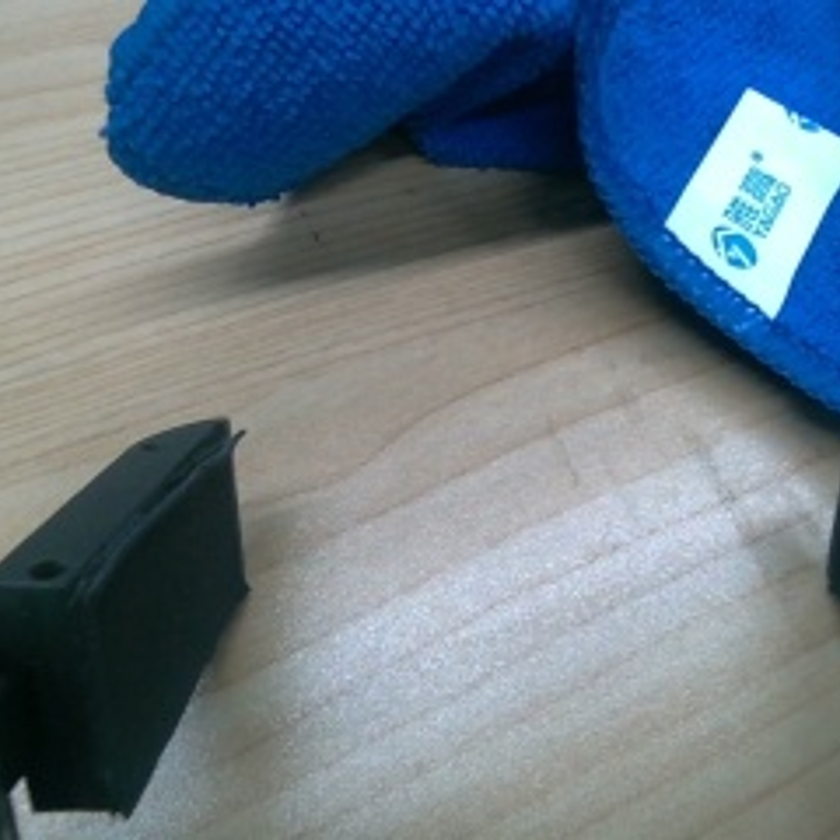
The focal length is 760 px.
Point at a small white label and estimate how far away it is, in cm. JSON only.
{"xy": [747, 218], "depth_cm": 13.3}
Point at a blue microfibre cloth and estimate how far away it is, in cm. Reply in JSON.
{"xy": [257, 89], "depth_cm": 10.9}
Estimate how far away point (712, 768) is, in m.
0.09
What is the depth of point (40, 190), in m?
0.14
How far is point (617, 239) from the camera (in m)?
0.13
